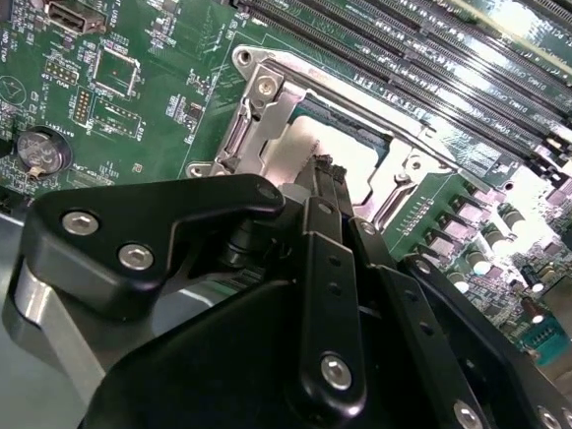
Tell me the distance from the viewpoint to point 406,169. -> 16.4 centimetres
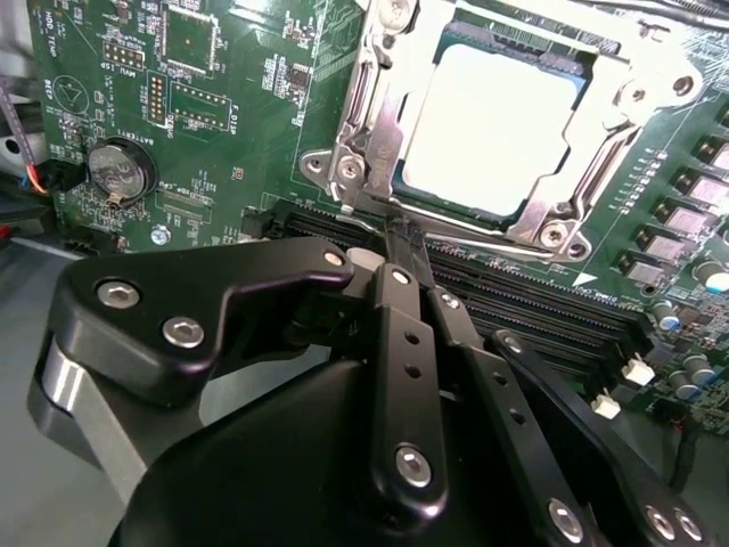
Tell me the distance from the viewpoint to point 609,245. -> 15.2 centimetres
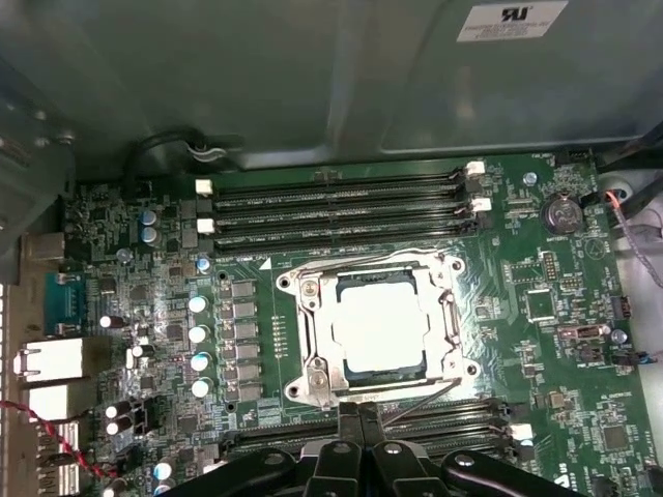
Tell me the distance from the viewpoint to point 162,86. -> 15.0 centimetres
